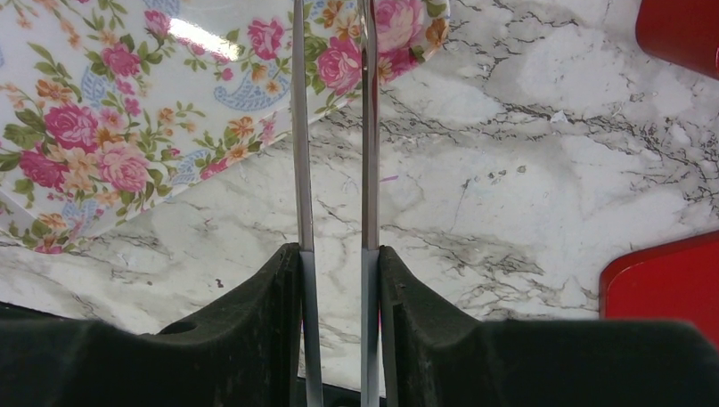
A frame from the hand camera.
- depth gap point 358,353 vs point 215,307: 26 centimeters
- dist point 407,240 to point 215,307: 20 centimeters
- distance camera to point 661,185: 26 centimeters
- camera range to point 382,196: 25 centimeters
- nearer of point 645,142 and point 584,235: Point 645,142
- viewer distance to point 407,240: 28 centimeters
